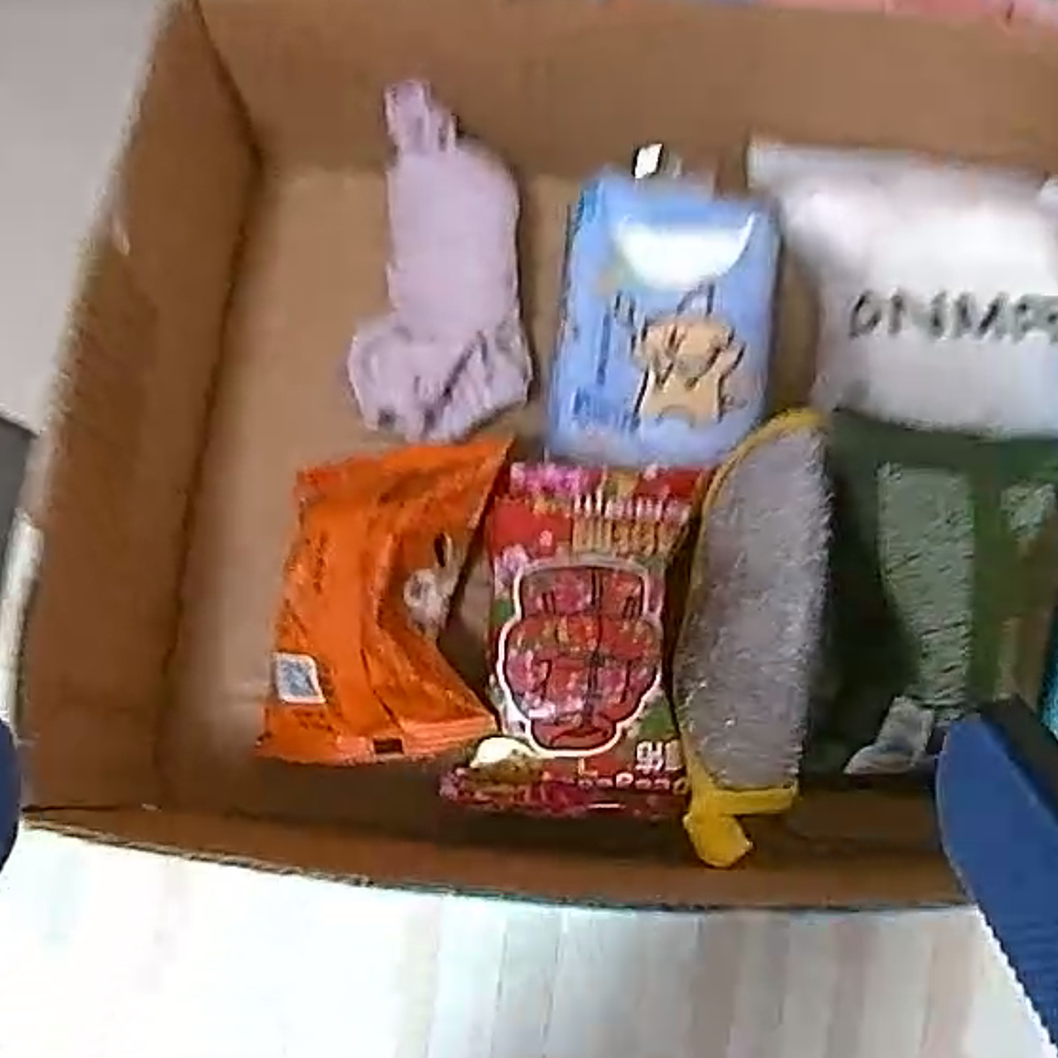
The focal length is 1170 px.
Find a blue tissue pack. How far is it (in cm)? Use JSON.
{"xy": [666, 315], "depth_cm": 39.5}
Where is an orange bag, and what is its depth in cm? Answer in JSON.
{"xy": [370, 600], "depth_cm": 33.3}
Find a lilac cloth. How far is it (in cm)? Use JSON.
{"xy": [446, 275], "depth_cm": 38.4}
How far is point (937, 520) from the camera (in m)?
0.325
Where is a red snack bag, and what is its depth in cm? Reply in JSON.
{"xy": [590, 626], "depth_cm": 34.3}
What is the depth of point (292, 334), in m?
0.421
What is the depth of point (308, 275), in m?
0.429
